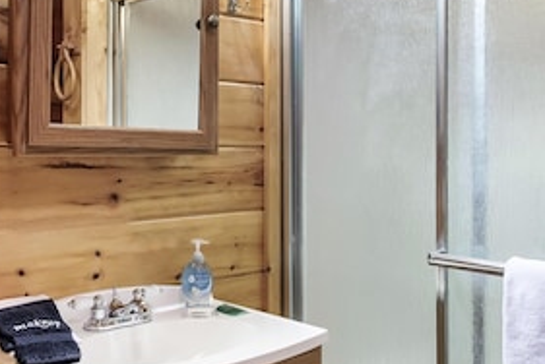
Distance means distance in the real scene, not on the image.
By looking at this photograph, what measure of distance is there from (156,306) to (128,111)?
0.48 meters

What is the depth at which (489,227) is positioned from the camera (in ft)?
5.40

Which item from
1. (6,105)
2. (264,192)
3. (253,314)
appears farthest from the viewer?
(264,192)

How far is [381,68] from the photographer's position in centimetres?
186

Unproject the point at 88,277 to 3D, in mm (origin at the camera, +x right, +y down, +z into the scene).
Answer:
(-431, 223, 1571)

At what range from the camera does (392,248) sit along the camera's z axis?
1848 millimetres

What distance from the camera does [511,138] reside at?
161 cm

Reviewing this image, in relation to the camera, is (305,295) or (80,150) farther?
(305,295)

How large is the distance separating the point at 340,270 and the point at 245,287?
0.27 meters

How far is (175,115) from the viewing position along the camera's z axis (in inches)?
66.1

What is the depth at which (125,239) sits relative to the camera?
1639 millimetres

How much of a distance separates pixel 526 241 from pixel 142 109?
93cm

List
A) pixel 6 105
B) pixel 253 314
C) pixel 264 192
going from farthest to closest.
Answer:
pixel 264 192 → pixel 253 314 → pixel 6 105

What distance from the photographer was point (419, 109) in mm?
1773

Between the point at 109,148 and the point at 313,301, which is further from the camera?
the point at 313,301

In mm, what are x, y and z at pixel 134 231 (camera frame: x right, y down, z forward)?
(-339, 121, 1657)

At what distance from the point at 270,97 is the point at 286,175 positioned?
0.23 m

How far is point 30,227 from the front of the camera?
1459mm

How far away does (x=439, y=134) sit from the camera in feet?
5.54

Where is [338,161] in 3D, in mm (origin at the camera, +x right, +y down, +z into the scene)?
(183, -59, 1962)

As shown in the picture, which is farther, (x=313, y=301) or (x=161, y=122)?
(x=313, y=301)

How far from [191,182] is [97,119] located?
36 centimetres

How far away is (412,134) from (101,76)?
80 centimetres
